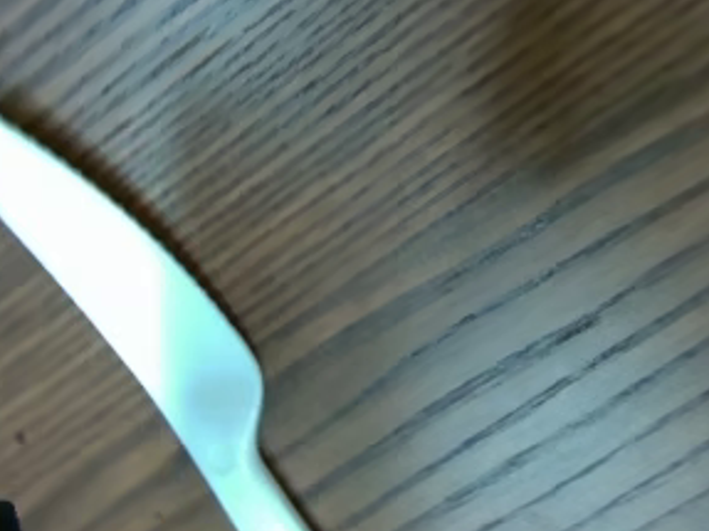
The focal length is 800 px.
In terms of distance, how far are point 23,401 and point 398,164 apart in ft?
0.290

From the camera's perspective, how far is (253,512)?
16.8cm

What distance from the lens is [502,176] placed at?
0.142 meters

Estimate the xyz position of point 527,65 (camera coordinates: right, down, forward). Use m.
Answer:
(0.030, -0.034, 0.135)

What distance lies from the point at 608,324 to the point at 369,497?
0.061 m

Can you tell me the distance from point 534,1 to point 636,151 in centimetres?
3.2

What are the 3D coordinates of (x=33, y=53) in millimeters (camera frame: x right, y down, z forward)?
(-54, -36, 138)

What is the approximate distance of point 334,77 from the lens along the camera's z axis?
0.137 m

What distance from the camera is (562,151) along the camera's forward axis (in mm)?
140

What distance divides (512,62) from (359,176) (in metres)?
0.033

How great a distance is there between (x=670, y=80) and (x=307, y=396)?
0.293 feet

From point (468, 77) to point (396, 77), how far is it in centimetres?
1.2

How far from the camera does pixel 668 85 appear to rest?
135mm

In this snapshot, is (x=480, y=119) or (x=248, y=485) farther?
(x=248, y=485)

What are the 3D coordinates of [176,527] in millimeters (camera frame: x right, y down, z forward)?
(-37, 55, 172)

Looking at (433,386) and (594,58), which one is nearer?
(594,58)

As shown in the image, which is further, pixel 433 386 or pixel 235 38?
pixel 433 386

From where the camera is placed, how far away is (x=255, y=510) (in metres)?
0.168

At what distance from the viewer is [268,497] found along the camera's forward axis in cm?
16.6

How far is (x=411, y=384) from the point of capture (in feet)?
0.517

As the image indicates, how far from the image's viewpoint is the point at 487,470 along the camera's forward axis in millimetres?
164
